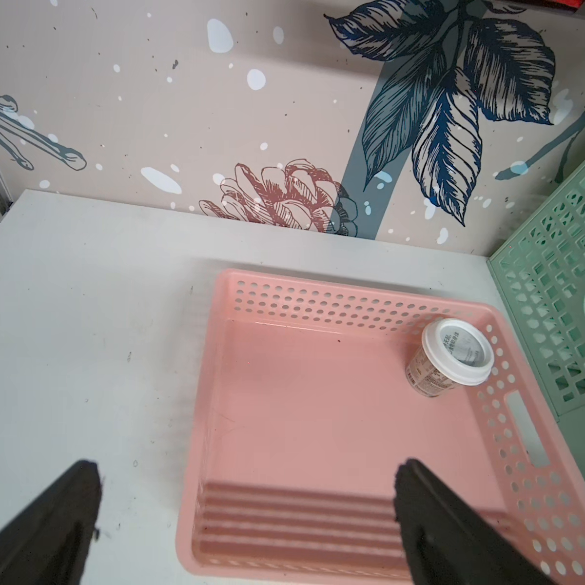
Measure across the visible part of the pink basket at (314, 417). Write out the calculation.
Physical size ≈ 33.2 cm
Edges: (194, 420), (568, 450)
Size in the image = √((568 - 194)² + (450 - 420)²) = 375 px
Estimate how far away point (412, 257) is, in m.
0.553
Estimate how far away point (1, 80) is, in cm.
42.7
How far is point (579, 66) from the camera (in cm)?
39.0
